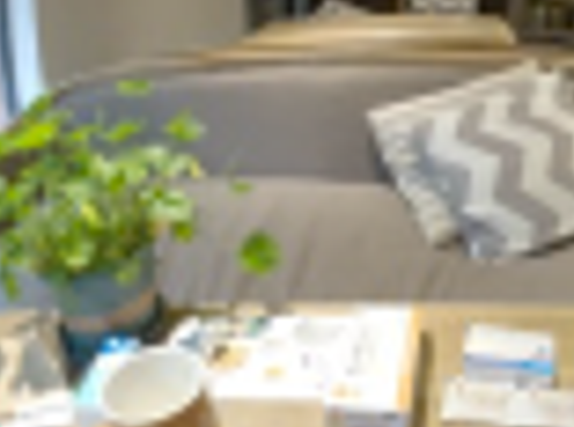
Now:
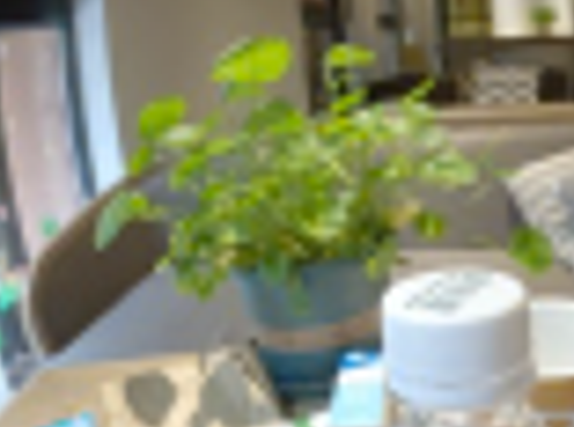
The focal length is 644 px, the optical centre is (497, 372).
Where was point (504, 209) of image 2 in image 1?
[364, 145]
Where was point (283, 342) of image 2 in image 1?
[73, 324]
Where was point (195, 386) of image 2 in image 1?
[15, 356]
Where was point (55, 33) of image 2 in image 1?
out of view
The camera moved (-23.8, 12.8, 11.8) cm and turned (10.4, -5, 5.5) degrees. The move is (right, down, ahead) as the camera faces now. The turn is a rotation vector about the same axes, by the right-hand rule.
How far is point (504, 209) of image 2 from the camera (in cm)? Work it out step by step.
In image 1: (364, 145)
Lens distortion: too large to triangulate
Depth ~ 147.3 cm
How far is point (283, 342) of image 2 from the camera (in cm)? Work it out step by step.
In image 1: (73, 324)
Lens distortion: too large to triangulate
Depth ~ 51.4 cm
